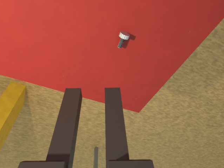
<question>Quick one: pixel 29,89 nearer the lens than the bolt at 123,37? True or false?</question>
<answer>False</answer>
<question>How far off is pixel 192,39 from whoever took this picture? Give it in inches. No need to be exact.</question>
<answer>15 in</answer>
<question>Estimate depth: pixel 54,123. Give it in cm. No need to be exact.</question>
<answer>201 cm</answer>
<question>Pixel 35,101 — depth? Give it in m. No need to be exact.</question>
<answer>1.71 m</answer>
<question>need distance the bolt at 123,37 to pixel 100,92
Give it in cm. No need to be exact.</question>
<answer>21 cm</answer>
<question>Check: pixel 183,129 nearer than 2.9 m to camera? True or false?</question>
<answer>True</answer>
